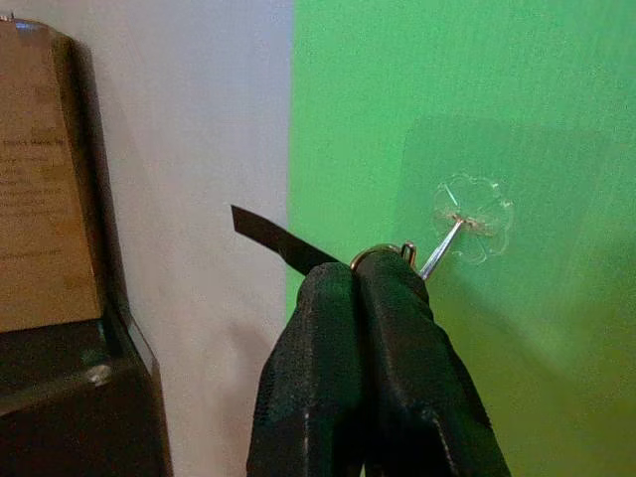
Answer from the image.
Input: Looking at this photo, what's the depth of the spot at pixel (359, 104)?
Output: approximately 13.8 centimeters
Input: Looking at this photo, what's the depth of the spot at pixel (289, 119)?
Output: approximately 17.7 centimeters
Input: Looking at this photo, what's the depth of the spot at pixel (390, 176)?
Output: approximately 13.1 centimeters
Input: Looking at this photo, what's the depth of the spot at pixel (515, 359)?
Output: approximately 10.6 centimeters
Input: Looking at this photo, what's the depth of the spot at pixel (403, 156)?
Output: approximately 12.5 centimeters
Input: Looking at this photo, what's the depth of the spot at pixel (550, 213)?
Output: approximately 9.3 centimeters
